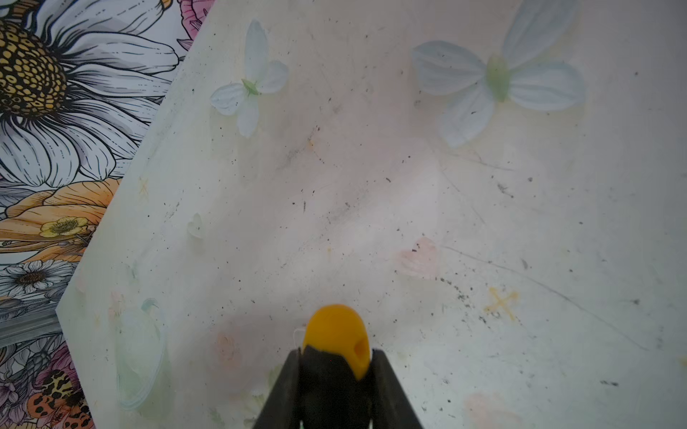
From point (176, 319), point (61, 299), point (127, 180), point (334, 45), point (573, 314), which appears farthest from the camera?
point (61, 299)

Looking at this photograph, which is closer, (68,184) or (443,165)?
(443,165)

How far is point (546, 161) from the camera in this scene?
16.5 cm

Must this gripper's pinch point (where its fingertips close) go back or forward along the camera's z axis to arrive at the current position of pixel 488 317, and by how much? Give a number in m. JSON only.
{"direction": "forward", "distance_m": 0.093}

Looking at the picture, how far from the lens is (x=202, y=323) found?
346 millimetres

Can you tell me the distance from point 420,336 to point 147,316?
17.58 inches

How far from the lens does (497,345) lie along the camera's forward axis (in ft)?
0.612

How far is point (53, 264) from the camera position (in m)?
0.495

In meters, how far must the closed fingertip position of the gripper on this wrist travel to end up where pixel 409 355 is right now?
0.152

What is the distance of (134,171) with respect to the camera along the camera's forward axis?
392mm

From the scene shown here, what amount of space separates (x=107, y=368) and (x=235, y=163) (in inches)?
21.06

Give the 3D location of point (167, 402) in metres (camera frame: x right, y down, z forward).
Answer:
(-0.285, 0.276, 0.404)

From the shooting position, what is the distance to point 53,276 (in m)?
0.523

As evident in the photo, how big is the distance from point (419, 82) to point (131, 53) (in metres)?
0.348

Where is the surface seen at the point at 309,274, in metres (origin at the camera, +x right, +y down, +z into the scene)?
(-0.029, 0.048, 0.258)

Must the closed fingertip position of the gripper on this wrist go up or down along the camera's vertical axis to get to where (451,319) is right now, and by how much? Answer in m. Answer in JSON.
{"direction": "down", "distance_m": 0.022}

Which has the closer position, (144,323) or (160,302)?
(160,302)

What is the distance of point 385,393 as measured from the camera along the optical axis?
68mm

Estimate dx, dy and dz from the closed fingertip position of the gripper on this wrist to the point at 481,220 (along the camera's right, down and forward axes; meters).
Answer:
(0.112, -0.055, 0.090)

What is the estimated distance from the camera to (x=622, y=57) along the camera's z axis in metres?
0.146

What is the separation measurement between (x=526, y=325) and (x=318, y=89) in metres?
0.257

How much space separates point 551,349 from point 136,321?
57.7cm

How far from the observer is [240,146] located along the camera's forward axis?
28.7cm

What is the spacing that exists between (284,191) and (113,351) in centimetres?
52.2

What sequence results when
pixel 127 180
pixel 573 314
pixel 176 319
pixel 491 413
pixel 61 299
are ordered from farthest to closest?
pixel 61 299 → pixel 127 180 → pixel 176 319 → pixel 491 413 → pixel 573 314

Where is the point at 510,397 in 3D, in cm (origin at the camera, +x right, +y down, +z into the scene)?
(13.5, 12.3, 18.5)

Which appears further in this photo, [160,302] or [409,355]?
[160,302]
